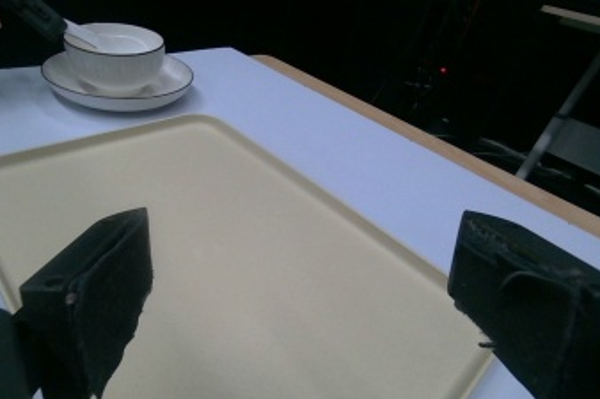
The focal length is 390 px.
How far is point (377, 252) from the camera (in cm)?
32.5
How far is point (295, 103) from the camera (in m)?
0.556
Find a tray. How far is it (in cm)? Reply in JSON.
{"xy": [302, 330], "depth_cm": 25.5}
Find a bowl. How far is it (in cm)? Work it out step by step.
Position in the image: (118, 66)
Edge pixels: (68, 59), (162, 59)
Size in the image = 162 − 68 = 94 px
True size ≈ 10.2 cm
Distance = focal length × true size ÷ size in the image = 390 × 10.2 ÷ 94 = 42.3 cm
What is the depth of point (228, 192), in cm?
36.1
